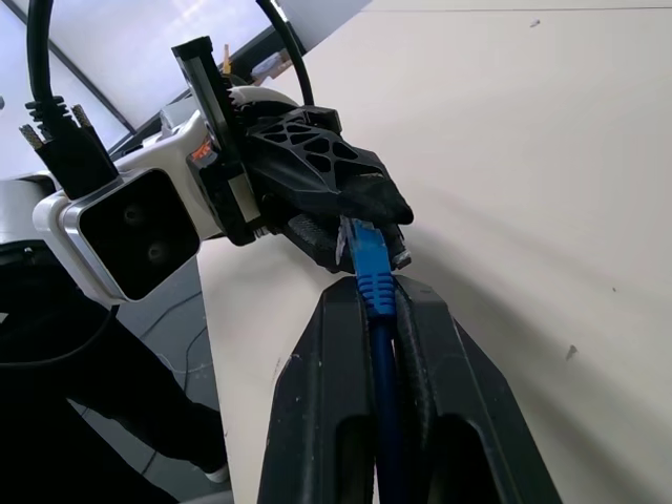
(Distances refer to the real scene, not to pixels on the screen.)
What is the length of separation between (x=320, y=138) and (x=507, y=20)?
1.168 ft

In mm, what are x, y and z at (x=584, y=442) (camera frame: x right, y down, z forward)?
(85, 65, 138)

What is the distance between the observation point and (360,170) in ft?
0.389

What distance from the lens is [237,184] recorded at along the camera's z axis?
0.158m

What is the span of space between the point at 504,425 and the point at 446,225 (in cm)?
19.6

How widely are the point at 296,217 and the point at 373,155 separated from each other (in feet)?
0.144

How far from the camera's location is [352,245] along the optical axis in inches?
3.90

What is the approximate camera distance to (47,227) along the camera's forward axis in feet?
0.483

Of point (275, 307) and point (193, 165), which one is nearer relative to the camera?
point (193, 165)

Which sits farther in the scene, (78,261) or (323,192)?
(78,261)

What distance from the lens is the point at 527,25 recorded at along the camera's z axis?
1.175 ft

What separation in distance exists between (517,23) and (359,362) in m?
0.412

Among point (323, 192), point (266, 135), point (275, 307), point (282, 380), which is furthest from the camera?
point (275, 307)

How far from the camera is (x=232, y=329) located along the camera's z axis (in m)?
0.289

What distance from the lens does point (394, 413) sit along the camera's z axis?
0.070 metres

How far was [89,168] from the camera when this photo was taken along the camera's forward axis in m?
0.154

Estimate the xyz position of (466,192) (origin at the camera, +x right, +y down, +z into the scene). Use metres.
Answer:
(0.083, -0.036, 0.255)
